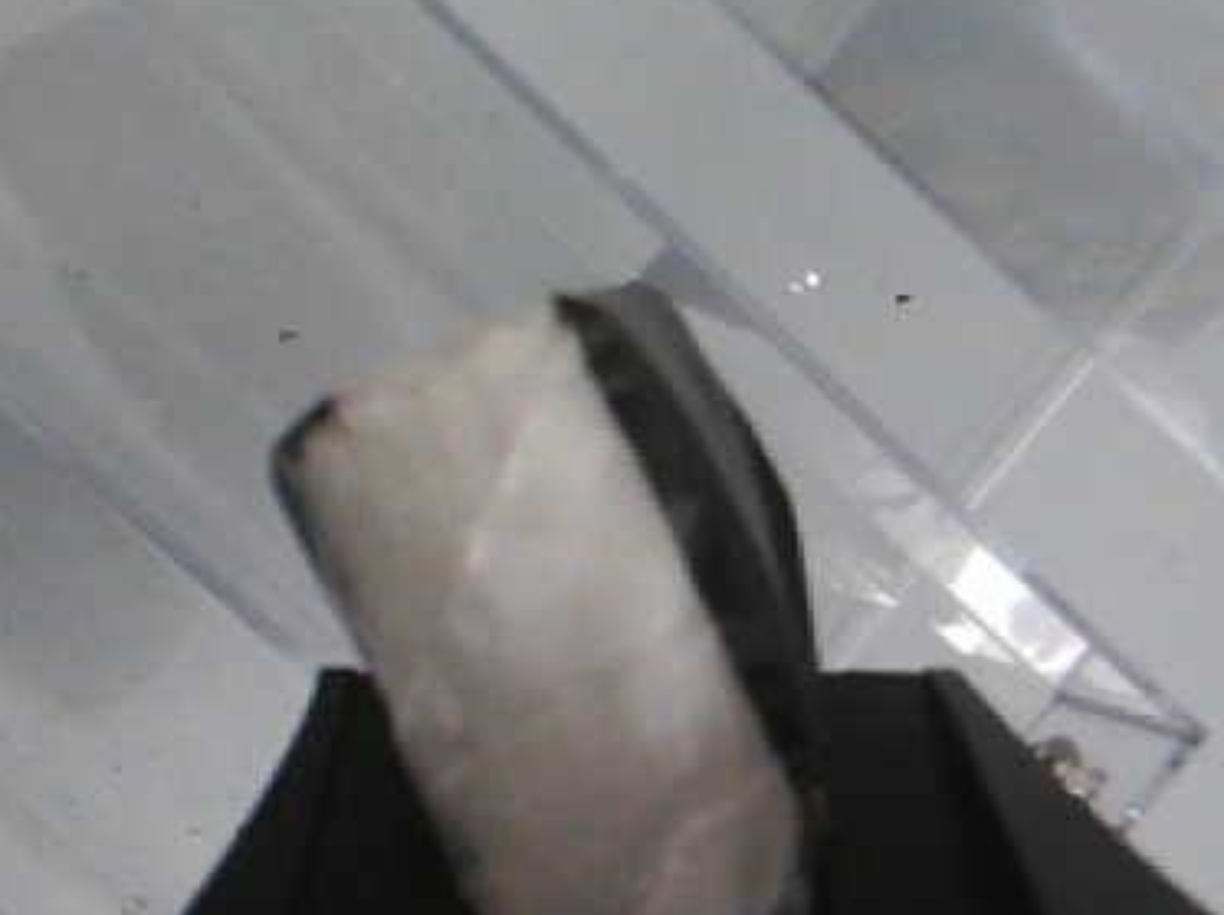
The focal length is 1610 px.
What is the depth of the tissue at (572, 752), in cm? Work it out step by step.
Real size ≈ 2.5 cm
Edge pixels: (431, 814), (810, 650)
Size in the image = √((810 - 431)² + (814 - 650)²) = 413 px
Depth = focal length × real size / size in the image = 1610 × 2.5 / 413 = 9.7 cm
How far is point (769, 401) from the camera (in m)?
0.262
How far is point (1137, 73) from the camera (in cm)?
28.1
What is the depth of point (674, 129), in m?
0.264
